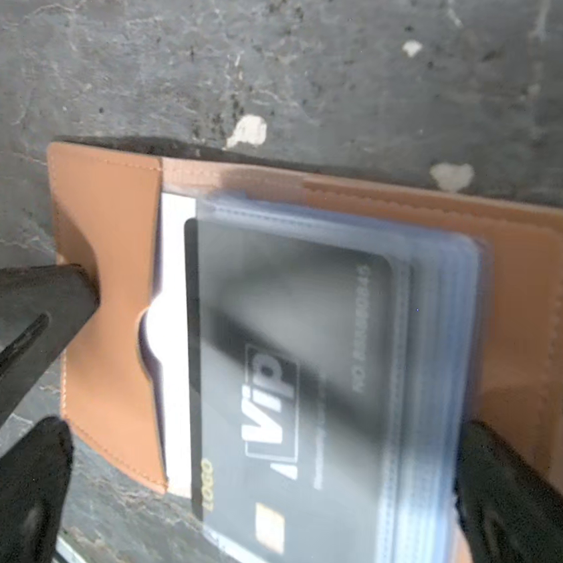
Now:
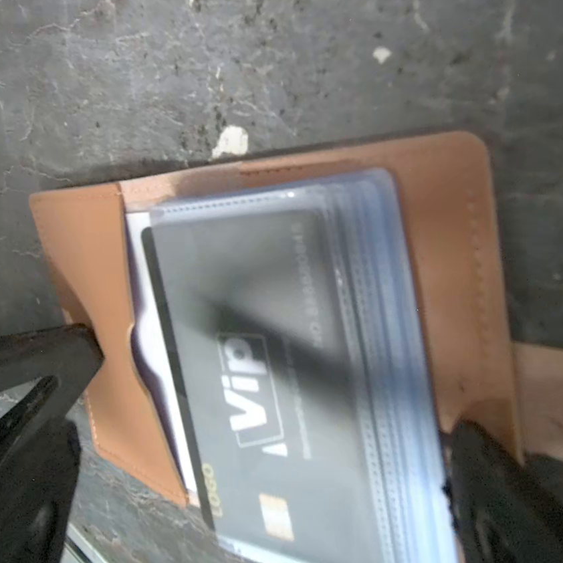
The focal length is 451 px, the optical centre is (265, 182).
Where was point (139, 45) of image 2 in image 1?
[152, 30]
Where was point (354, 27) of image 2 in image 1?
[384, 19]
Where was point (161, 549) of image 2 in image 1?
[149, 549]
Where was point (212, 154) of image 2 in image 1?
[227, 143]
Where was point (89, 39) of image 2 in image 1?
[97, 21]
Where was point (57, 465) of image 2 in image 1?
on the gripper
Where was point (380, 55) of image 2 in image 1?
[411, 49]
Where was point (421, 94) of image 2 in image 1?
[451, 89]
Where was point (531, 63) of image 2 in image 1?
out of view
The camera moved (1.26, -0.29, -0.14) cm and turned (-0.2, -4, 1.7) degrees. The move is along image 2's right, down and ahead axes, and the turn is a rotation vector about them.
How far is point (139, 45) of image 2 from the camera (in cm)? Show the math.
Match in image 1: (152, 30)
Lens distortion: small, but non-square pixels can throw off triangulation
Depth by eye ~ 13.3 cm
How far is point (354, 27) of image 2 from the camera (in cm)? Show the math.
Match in image 1: (384, 19)
Lens distortion: small, but non-square pixels can throw off triangulation
Depth by eye ~ 9.7 cm
